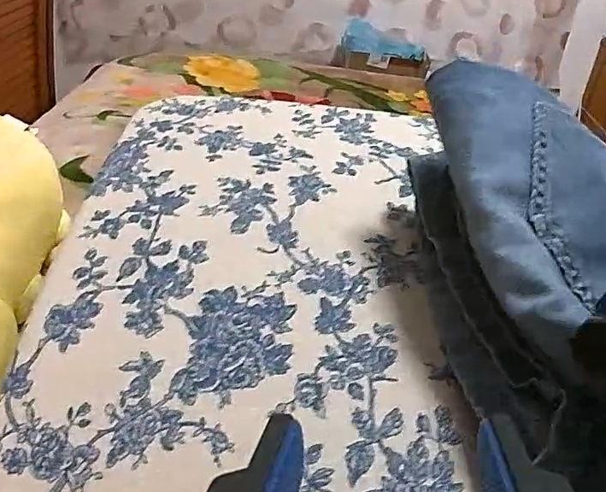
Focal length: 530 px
distance camera the surface at 255,152
Maybe 364 mm.

quick check: the surface at 98,38 or the surface at 39,99 closer to cam?
The nearer one is the surface at 39,99.

Need the closer of the surface at 143,288 and the surface at 162,432 to the camera.
I'd say the surface at 162,432.

Depth reading at the surface at 236,269?
About 260 mm.

Depth to the surface at 132,11, please.
It's 1877 mm away.

